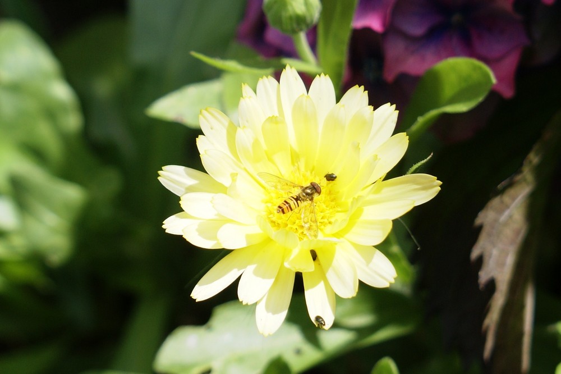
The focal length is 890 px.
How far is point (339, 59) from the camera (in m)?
0.20
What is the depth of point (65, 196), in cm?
25.0
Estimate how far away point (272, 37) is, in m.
0.22
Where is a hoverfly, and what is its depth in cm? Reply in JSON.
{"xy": [297, 200], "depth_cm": 19.4}
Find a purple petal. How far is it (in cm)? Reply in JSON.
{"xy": [419, 52], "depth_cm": 20.3}
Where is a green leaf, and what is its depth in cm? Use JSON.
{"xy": [446, 92], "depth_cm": 19.3}
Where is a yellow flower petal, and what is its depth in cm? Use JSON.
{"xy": [305, 130], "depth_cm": 18.2}
